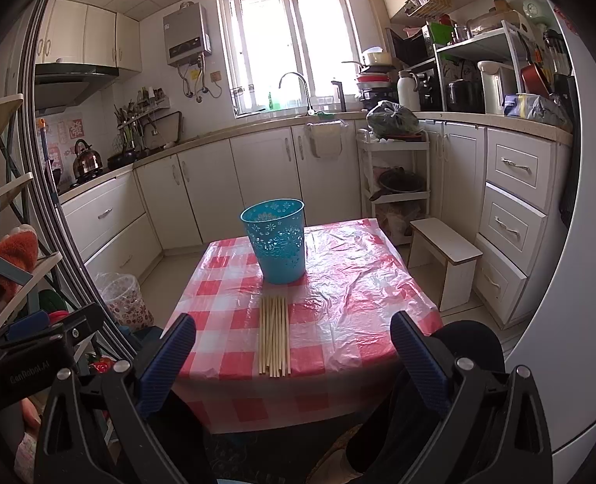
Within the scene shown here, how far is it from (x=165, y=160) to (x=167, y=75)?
931 mm

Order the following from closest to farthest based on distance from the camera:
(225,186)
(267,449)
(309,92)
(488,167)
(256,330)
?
(256,330), (267,449), (488,167), (225,186), (309,92)

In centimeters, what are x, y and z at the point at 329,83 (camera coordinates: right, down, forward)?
(26.1, -129.0, 161.7)

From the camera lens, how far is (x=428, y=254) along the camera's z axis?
1104mm

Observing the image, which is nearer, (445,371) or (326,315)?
(445,371)

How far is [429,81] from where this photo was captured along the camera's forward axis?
1042 mm

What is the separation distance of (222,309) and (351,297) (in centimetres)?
26.2

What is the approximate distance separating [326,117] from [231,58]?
110.7 centimetres

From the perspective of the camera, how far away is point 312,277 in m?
0.524

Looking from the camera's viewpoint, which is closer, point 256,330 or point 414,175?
point 256,330

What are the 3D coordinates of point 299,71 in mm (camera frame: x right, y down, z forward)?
(17, -1379, 1578)

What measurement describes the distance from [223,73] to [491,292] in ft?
7.245

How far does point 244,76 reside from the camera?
1.581 metres

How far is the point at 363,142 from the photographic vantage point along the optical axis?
1.125 metres

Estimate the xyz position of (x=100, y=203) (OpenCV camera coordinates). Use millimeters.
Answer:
(-1127, -231, 1007)

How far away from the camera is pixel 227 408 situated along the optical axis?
328mm

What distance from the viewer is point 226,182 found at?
140.1 centimetres

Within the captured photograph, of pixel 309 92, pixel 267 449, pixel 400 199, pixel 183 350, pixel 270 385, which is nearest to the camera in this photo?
pixel 183 350

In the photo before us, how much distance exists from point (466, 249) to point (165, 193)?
68.20 inches

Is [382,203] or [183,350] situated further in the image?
[382,203]

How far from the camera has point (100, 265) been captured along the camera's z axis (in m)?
0.971

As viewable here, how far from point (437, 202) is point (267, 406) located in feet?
4.049

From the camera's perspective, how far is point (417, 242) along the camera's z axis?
104.4 centimetres
